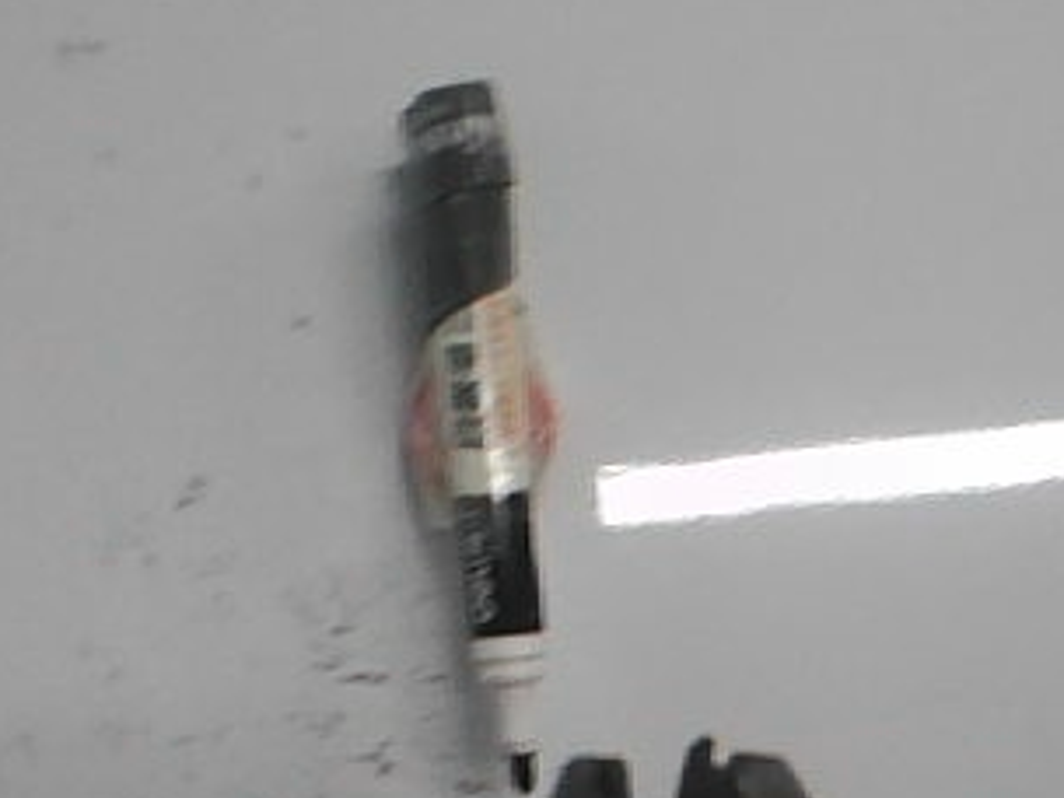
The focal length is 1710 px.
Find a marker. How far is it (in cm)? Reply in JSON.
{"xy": [484, 418], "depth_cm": 32.5}
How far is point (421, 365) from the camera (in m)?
0.337
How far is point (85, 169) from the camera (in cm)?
34.4
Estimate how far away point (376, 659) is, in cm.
34.5
